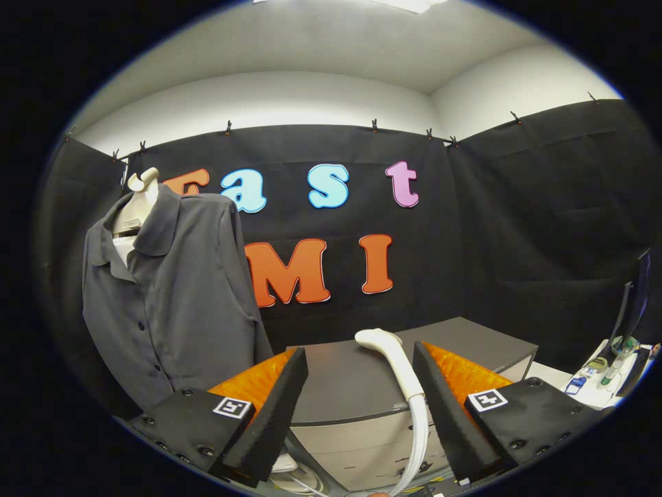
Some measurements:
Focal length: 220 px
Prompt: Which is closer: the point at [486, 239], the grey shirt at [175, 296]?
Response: The grey shirt at [175, 296].

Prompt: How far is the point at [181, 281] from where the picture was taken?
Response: Roughly 13.2 inches.

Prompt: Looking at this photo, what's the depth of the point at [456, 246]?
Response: Roughly 47.3 inches.

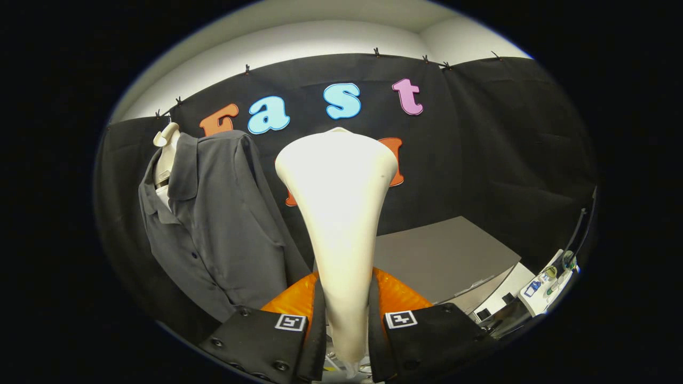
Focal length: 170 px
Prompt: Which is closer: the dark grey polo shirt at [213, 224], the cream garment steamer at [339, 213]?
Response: The cream garment steamer.

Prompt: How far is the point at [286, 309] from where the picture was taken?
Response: Roughly 2.9 inches.

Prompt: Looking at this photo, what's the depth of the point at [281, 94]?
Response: Roughly 28.5 inches.

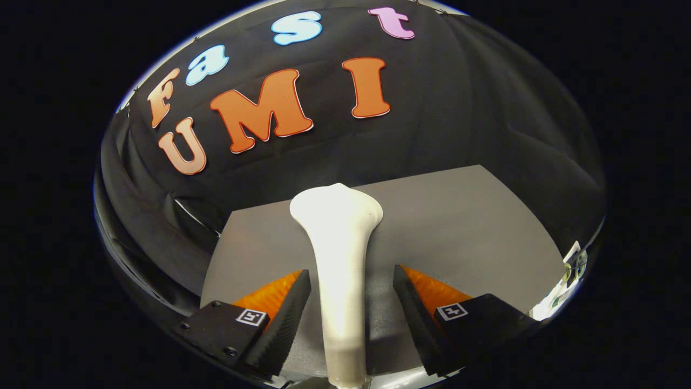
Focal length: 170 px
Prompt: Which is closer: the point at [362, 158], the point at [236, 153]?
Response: The point at [236, 153].

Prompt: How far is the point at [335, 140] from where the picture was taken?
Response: Roughly 28.6 inches.

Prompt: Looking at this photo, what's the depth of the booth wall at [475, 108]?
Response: Roughly 25.0 inches.

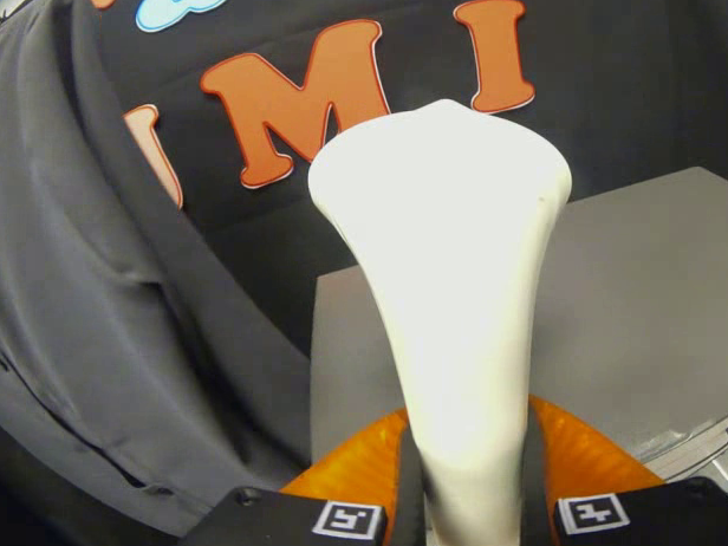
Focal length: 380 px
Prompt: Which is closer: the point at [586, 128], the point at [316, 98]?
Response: The point at [316, 98].

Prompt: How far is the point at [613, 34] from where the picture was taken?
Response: Roughly 25.9 inches.

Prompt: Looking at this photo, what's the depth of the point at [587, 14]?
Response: Roughly 24.9 inches.

